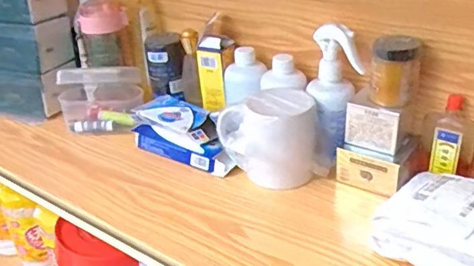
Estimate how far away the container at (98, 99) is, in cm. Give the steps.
Edges: (58, 99), (143, 99)
True size ≈ 12.5 cm
Size in pixels = 143 - 58 = 85 px
Focal length ≈ 510 px
Depth = focal length * true size / size in pixels = 510 * 12.5 / 85 = 75.0 cm
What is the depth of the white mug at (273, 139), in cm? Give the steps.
Edges: (217, 132), (316, 132)
True size ≈ 11.9 cm
Size in pixels = 316 - 217 = 99 px
Depth = focal length * true size / size in pixels = 510 * 11.9 / 99 = 61.3 cm
